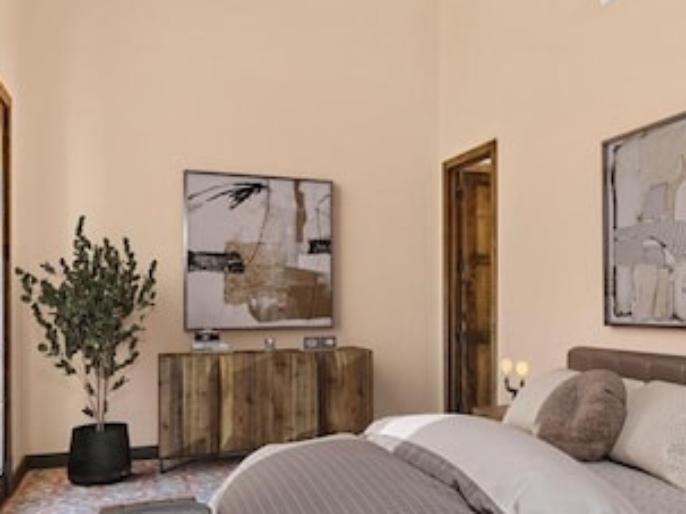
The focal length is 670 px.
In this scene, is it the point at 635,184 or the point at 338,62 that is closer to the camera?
the point at 635,184

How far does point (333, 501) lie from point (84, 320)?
2.85 metres

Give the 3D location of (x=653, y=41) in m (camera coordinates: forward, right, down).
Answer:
(3.52, 1.68, -1.16)

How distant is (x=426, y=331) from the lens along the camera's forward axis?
5763mm

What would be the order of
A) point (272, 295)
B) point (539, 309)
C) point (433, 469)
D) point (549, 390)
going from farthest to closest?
point (272, 295)
point (539, 309)
point (549, 390)
point (433, 469)

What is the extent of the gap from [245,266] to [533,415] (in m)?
2.78

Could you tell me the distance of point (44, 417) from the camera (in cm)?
491

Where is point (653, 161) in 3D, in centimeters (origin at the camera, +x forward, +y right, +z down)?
(343, 166, -50)

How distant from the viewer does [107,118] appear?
16.8 feet

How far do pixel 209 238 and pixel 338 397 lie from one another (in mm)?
1551

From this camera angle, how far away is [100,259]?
465 cm

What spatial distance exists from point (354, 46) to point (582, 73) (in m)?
2.24

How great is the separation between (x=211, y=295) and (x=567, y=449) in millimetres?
3144

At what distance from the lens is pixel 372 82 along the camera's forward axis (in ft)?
18.9

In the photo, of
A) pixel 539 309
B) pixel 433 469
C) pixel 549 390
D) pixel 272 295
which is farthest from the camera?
pixel 272 295

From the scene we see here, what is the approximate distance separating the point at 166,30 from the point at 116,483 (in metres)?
3.31

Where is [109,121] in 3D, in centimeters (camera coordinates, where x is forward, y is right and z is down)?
(513, -168, -98)

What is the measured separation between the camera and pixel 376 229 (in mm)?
5693

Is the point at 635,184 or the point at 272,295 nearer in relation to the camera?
the point at 635,184

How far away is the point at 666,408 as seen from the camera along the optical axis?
2600 millimetres

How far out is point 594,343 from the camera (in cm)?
391

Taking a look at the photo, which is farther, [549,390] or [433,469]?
[549,390]

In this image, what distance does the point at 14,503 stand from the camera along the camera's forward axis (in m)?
4.09
